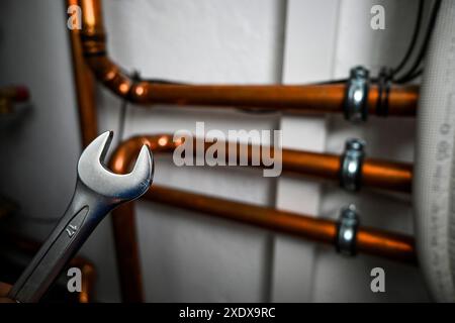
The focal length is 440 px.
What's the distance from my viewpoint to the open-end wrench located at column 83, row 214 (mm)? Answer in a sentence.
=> The distance from the camera to the open-end wrench located at column 83, row 214 is 207 mm.
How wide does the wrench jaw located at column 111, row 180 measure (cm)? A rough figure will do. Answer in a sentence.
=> The real width of the wrench jaw located at column 111, row 180 is roughly 4 cm.
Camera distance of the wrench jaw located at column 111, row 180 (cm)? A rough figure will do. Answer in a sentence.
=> Relative to the camera, the wrench jaw located at column 111, row 180 sits at a depth of 21 cm.
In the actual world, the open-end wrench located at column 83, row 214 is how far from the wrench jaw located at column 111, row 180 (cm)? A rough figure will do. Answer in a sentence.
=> A straight line from the open-end wrench located at column 83, row 214 to the wrench jaw located at column 111, row 180 would be 2 cm long.
